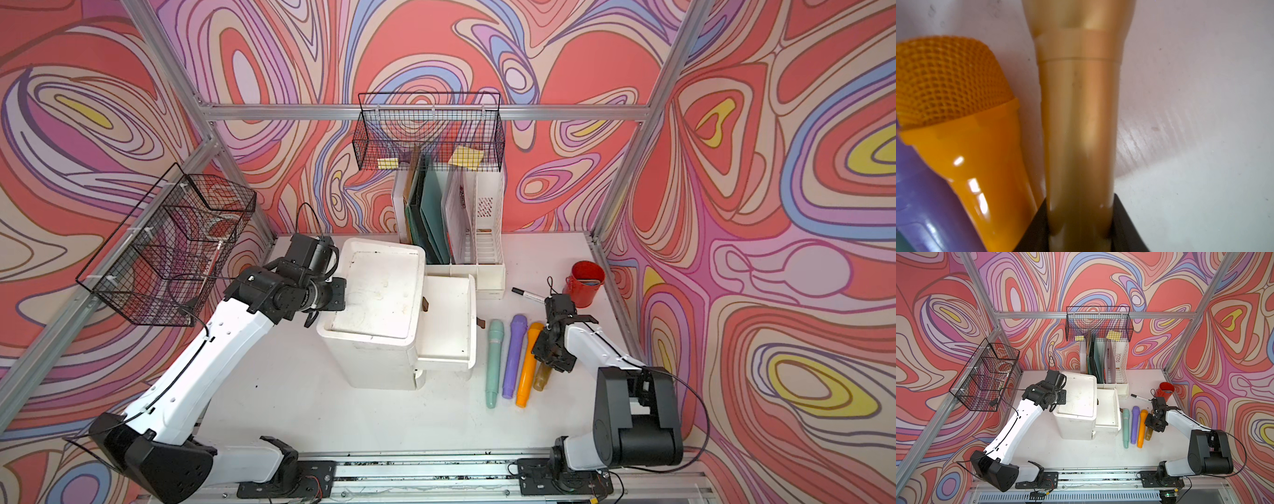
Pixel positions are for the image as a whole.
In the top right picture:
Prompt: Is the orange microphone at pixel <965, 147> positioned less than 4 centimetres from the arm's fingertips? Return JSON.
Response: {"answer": false}

